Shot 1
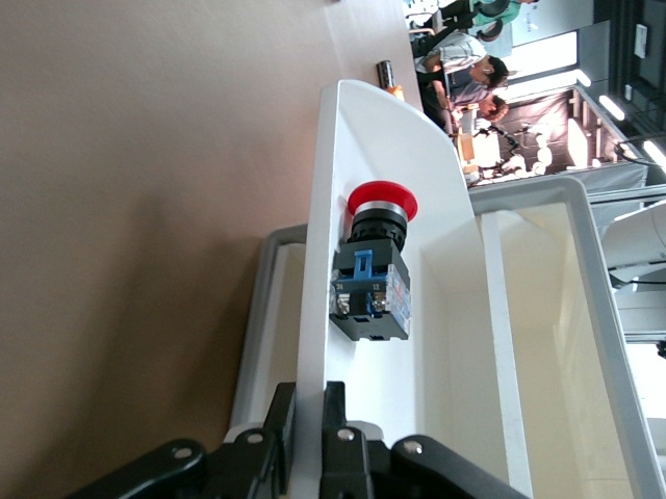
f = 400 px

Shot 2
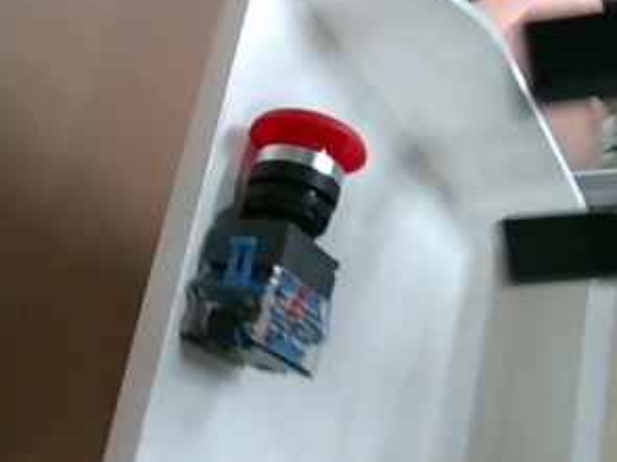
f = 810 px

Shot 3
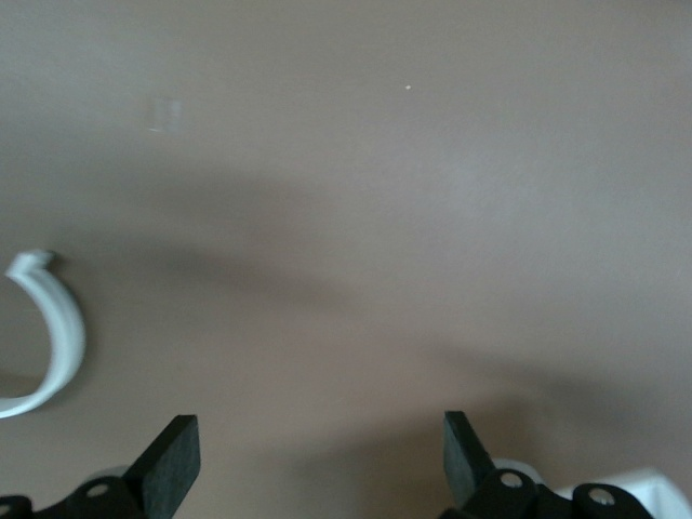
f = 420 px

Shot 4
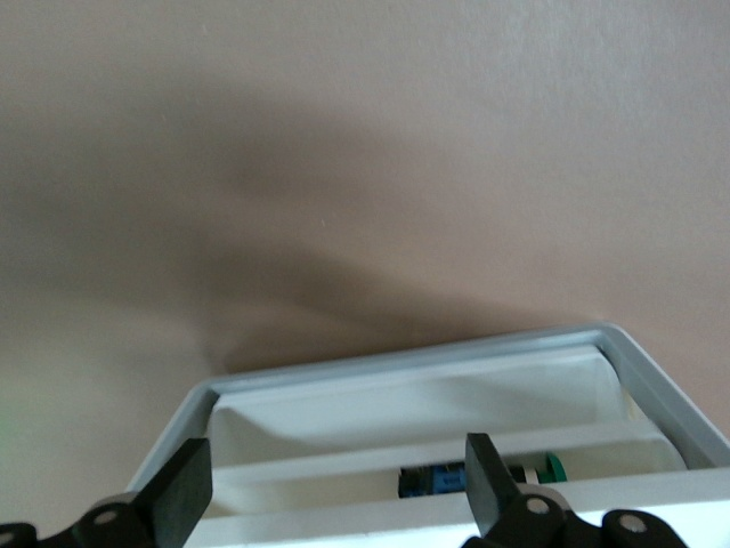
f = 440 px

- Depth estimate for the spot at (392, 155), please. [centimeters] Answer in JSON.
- {"answer_cm": 24.4}
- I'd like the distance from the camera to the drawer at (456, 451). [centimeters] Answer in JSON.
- {"answer_cm": 21.6}
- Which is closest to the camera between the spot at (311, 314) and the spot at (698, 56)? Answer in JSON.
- {"answer": "spot at (698, 56)"}
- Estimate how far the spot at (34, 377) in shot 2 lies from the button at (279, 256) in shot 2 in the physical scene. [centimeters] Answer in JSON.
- {"answer_cm": 17.5}
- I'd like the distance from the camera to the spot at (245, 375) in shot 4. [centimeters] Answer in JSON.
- {"answer_cm": 31.0}
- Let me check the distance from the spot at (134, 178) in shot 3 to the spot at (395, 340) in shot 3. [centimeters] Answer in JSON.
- {"answer_cm": 28.5}
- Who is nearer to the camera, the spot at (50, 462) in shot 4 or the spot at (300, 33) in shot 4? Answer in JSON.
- {"answer": "spot at (300, 33) in shot 4"}
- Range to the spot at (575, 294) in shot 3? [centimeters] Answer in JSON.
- {"answer_cm": 41.2}
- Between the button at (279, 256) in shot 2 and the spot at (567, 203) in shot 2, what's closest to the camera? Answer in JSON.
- {"answer": "button at (279, 256) in shot 2"}
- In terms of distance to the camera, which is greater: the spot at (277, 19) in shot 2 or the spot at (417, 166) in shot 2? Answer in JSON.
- {"answer": "spot at (417, 166) in shot 2"}
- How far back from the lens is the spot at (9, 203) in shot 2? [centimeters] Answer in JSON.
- {"answer_cm": 35.7}
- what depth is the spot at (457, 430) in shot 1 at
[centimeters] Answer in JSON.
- {"answer_cm": 32.7}
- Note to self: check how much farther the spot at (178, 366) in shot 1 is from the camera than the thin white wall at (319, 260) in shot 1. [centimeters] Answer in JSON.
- {"answer_cm": 10.6}
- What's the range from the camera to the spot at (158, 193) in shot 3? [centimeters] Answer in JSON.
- {"answer_cm": 37.7}
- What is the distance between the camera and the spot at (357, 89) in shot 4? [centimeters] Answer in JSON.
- {"answer_cm": 23.1}
